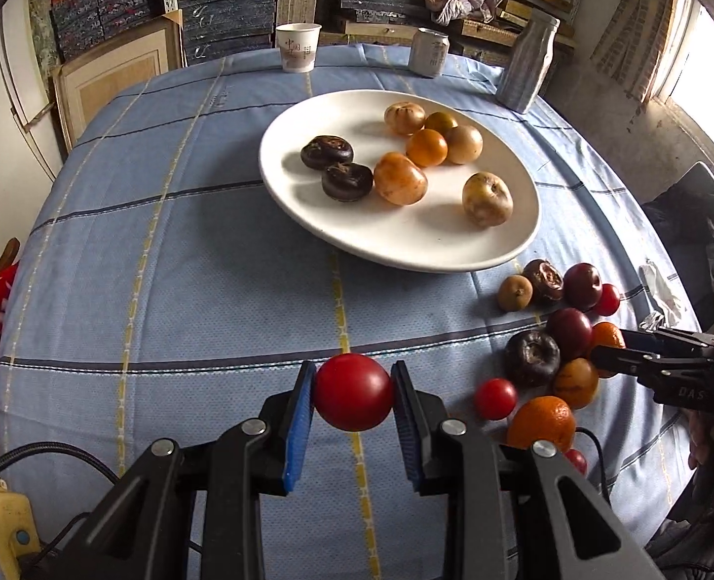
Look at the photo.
true distance the surface at x=467, y=383 to the surface at x=387, y=289 (centimetres) = 8.5
depth at the surface at x=409, y=204 (centimetres) = 24.2
true distance the surface at x=140, y=335 to the surface at x=408, y=547 (centimetres) = 22.4
relative depth the surface at x=574, y=306 wrt the surface at x=408, y=547 (centimetres) = 8.9
the surface at x=467, y=383 z-depth (centimetres) = 18.5
farther of the surface at x=184, y=84 and the surface at x=387, y=289 = surface at x=184, y=84
3D distance between the surface at x=184, y=84 and the surface at x=574, y=306 (centimetres) = 64.2
